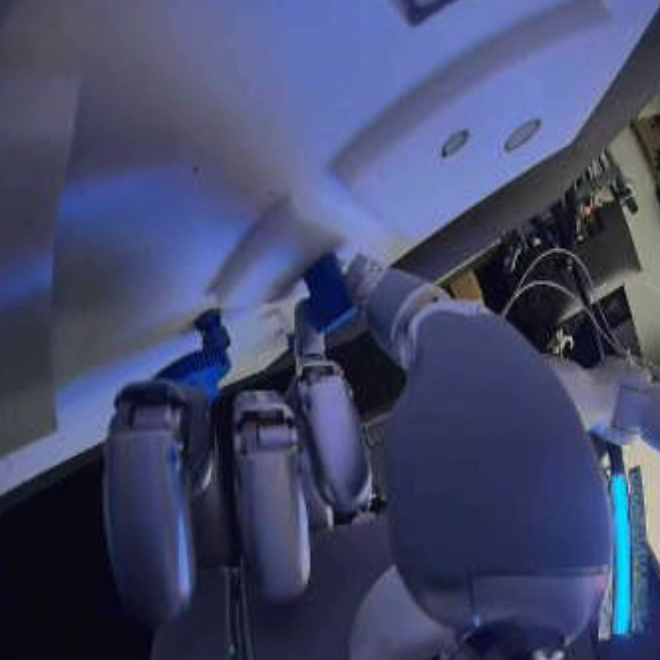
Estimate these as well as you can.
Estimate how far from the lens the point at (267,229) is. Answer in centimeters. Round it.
9 cm.
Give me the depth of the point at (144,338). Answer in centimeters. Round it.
11 cm.
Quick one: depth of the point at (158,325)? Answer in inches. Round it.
4 in.
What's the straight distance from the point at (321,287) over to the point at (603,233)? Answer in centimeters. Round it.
155 cm.
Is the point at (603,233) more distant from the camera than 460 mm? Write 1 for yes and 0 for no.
1
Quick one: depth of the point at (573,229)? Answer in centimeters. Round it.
46 cm.
